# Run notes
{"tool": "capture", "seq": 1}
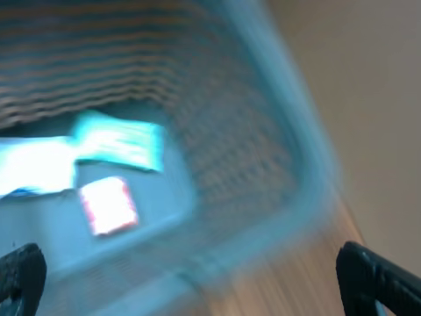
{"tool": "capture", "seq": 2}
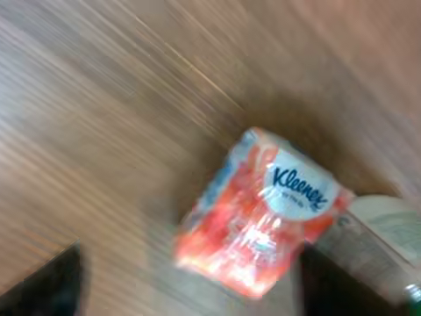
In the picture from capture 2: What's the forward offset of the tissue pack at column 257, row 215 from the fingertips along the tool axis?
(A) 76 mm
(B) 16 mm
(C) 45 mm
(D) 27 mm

(D)

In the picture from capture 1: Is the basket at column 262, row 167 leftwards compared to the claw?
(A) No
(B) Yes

(A)

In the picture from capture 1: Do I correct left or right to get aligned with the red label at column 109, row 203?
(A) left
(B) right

(A)

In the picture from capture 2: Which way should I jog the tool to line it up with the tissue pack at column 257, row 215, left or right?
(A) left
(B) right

(B)

